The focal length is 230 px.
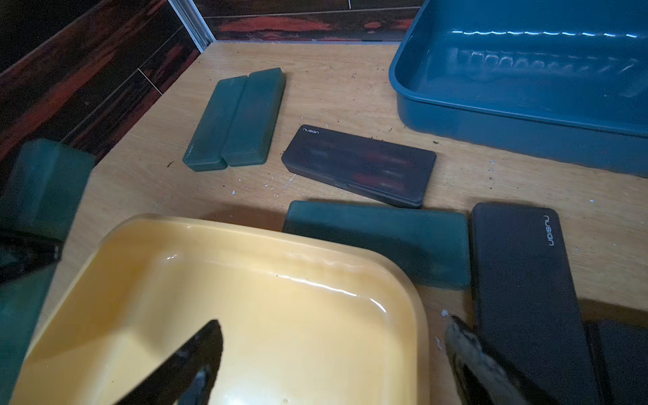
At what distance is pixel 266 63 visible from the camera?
1.651 ft

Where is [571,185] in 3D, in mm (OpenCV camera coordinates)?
(260, -16, 240)

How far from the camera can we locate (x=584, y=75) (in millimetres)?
297

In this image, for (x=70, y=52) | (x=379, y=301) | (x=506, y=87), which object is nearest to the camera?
(x=379, y=301)

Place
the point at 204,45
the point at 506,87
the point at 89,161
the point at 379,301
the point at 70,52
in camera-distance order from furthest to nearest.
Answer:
the point at 204,45 → the point at 70,52 → the point at 506,87 → the point at 379,301 → the point at 89,161

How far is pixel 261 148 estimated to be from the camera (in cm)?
35.1

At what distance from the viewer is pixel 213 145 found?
0.369 metres

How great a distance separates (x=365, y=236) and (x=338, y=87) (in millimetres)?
279

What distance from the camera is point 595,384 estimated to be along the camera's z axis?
154 mm

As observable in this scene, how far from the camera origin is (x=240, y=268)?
11.06 inches

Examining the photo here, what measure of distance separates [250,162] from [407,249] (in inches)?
10.30

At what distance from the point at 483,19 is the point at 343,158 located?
31.0 cm

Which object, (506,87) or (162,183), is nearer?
(506,87)

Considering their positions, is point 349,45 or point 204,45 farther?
point 204,45

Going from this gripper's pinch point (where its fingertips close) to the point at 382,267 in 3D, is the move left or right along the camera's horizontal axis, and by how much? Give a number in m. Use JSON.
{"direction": "right", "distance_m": 0.039}

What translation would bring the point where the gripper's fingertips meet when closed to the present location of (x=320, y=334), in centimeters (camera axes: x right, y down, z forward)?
(-1.1, 7.4, 13.4)

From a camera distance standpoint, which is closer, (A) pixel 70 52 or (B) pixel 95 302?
(B) pixel 95 302

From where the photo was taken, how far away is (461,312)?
21.2cm

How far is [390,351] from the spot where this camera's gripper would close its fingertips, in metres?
0.148

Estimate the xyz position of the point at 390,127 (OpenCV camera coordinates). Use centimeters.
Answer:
(9.5, -10.1, 33.5)

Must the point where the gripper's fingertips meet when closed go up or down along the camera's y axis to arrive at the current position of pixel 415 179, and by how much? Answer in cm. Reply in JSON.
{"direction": "up", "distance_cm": 7.4}

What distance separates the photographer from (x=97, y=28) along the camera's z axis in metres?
0.480

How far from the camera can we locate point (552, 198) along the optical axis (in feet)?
0.781

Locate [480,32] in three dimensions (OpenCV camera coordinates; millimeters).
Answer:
(245, -252, 362)

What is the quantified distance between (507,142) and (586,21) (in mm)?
227

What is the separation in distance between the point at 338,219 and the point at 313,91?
0.264 meters

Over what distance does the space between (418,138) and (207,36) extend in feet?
2.232
